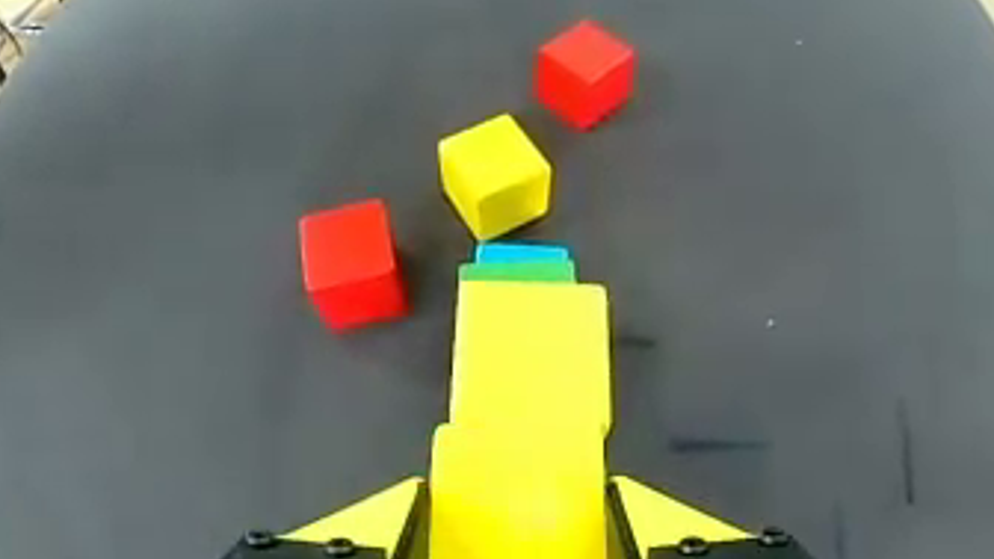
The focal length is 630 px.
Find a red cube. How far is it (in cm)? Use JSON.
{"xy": [584, 75], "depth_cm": 24.4}
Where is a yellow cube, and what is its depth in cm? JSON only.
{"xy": [498, 178], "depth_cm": 21.5}
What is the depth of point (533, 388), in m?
0.110
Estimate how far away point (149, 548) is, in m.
0.168
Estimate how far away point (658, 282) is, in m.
0.227
